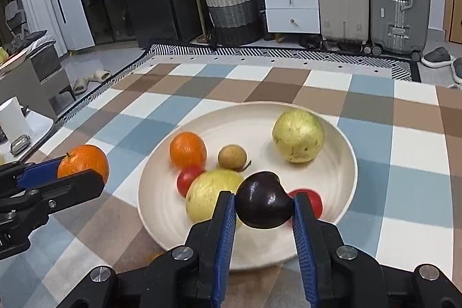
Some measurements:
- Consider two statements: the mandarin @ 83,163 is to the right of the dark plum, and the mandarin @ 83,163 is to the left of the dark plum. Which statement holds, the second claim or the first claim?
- The second claim
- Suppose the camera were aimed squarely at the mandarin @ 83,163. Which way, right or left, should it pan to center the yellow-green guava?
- Right
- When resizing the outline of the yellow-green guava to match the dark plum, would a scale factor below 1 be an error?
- No
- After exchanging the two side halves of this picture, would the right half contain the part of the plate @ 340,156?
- No
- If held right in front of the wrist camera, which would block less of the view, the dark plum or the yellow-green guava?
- The dark plum
